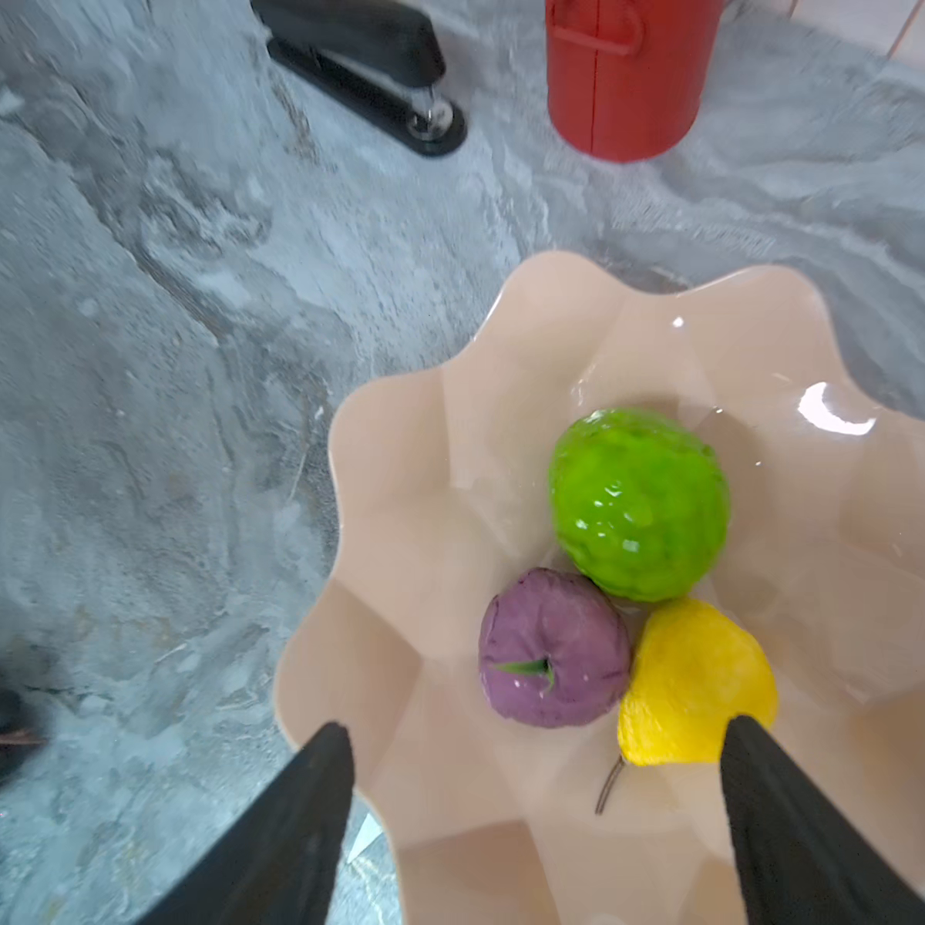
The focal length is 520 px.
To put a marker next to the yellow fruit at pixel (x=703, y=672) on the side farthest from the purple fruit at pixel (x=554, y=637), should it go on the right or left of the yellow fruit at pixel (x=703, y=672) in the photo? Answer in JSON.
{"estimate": "right"}
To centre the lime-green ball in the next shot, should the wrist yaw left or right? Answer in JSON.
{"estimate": "right"}
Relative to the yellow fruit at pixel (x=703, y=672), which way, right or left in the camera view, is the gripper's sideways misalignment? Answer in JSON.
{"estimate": "left"}
